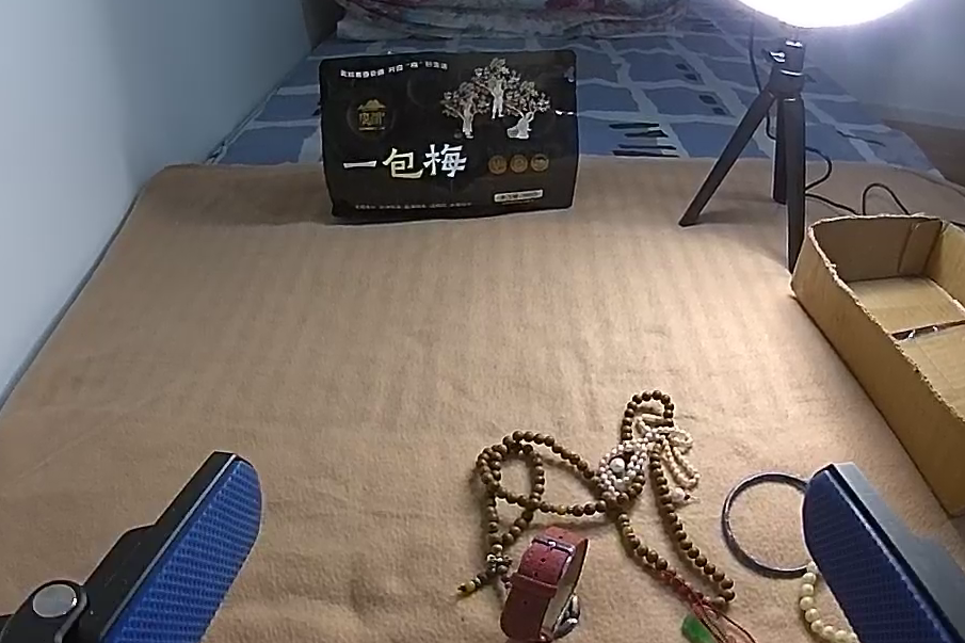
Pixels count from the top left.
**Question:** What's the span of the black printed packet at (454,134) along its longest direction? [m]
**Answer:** ~0.23 m

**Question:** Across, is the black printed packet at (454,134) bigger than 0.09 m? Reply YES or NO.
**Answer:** YES

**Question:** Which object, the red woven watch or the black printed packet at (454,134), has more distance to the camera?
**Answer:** The black printed packet

